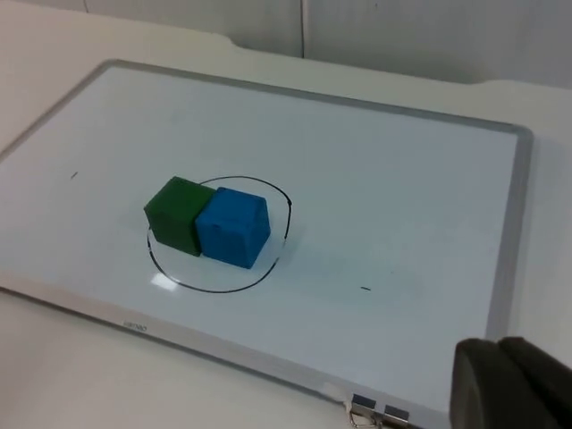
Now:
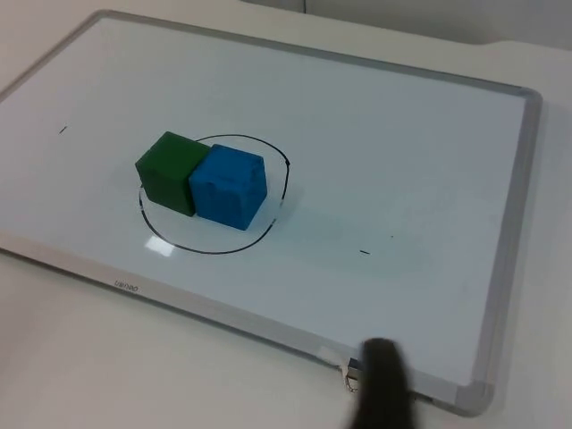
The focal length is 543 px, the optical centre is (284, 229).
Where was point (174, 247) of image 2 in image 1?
[181, 286]
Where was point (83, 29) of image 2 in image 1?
[92, 78]
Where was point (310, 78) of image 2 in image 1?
[310, 120]
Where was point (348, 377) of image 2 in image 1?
[351, 413]
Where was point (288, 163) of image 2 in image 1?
[290, 203]
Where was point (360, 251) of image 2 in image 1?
[361, 287]
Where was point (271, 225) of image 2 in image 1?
[274, 264]
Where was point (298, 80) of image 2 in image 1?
[298, 123]
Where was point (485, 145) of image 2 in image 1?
[480, 181]
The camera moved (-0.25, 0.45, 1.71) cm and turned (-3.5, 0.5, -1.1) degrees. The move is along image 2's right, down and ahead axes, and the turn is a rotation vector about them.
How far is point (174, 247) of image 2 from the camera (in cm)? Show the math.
In image 1: (181, 286)
Lens distortion: small
With the camera's turn undone = (181, 286) rotated by (3.5, -0.5, 1.1) degrees = (176, 251)
Shift in y = 251 - 247 = 4 px, too small to triangulate
Depth by eye ≈ 47.6 cm
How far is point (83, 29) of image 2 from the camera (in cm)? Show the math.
In image 1: (92, 78)
Lens distortion: small
With the camera's turn undone = (92, 78) rotated by (3.5, -0.5, 1.1) degrees = (86, 37)
Shift in y = 37 - 29 = 8 px, too small to triangulate
Depth by eye ≈ 72.8 cm
